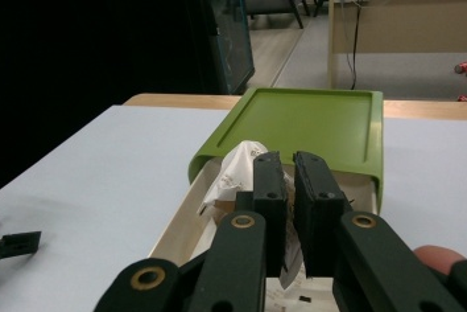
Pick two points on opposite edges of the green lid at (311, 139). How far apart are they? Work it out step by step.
Actual span ≈ 13.6 cm
Opposite edges: (218, 126), (382, 149)
Span in pixels = √((382 − 218)² + (149 − 126)²) = 166 px
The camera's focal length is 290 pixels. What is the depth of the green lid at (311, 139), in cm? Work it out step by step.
Depth = focal length × actual span / span in pixels = 290 × 13.6 / 166 = 23.8 cm
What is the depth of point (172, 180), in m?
0.409
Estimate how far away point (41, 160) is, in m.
0.491
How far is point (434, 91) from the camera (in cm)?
174.8
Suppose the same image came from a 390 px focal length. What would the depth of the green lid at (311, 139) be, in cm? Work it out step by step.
Depth = focal length × actual span / span in pixels = 390 × 13.6 / 166 = 32.0 cm
